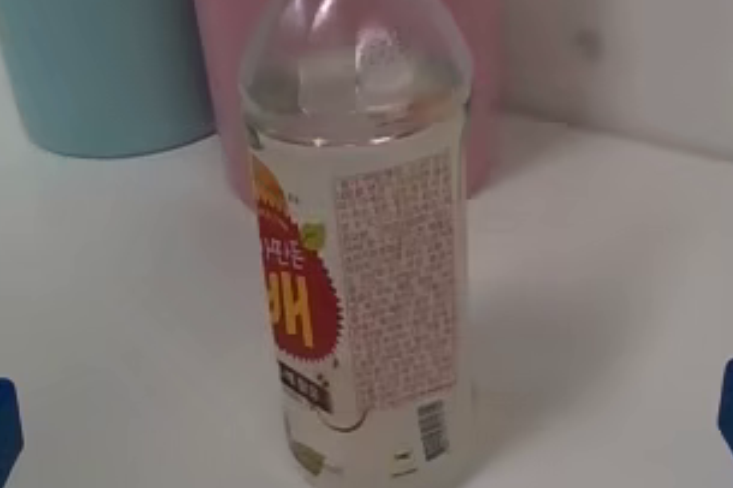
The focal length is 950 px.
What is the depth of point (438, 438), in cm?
30.9
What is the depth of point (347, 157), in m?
0.254
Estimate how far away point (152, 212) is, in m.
0.487
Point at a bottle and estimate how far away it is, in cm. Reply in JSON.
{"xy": [356, 99], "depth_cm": 25.2}
